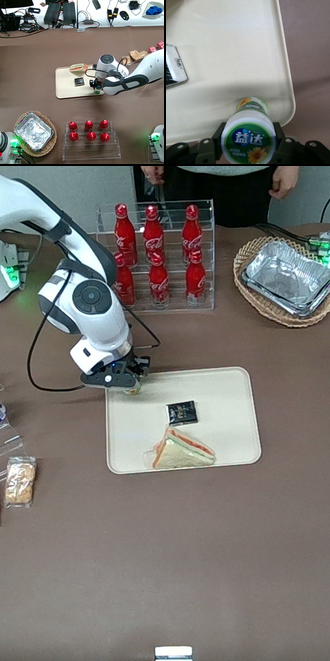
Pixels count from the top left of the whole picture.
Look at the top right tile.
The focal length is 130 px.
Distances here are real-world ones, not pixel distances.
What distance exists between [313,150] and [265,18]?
0.168 meters

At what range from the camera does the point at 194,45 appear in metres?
0.203

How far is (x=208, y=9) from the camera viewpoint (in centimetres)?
19.1

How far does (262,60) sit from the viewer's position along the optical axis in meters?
0.194

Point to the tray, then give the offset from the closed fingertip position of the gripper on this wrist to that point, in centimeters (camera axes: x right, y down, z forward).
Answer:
[228, 51], offset (-3.3, -9.8, 4.3)

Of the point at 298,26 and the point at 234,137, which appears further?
the point at 298,26

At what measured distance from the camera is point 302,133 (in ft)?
0.683

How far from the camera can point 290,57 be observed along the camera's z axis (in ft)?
0.621

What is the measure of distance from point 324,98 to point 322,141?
0.074 meters

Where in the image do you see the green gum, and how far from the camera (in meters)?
(248, 136), 0.122 meters

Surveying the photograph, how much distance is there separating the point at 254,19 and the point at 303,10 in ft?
0.228

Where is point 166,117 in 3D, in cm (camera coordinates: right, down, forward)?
(-13.6, 6.0, 23.3)

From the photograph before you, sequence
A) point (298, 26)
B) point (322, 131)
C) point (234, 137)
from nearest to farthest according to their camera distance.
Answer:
point (234, 137)
point (298, 26)
point (322, 131)

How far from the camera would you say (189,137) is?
23.5cm

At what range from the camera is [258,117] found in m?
0.123

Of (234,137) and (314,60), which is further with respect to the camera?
(314,60)

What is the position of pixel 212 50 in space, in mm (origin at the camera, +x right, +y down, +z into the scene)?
(-53, -48, 201)

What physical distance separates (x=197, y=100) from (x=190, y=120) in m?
0.039

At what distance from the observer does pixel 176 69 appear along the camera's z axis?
193 millimetres
